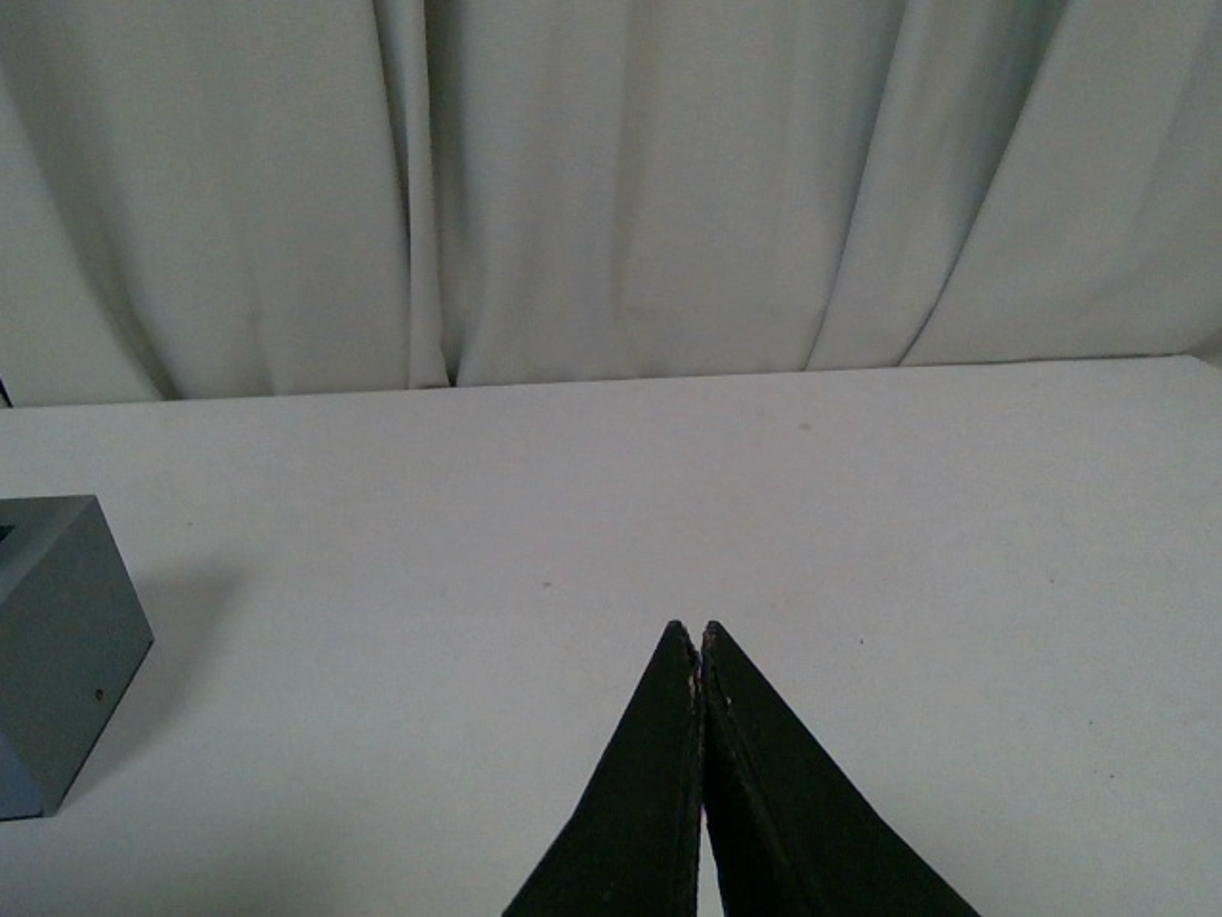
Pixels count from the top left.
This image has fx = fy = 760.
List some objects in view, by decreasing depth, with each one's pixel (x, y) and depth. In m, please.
1. white curtain: [212, 197]; 0.488 m
2. gray box: [75, 633]; 0.292 m

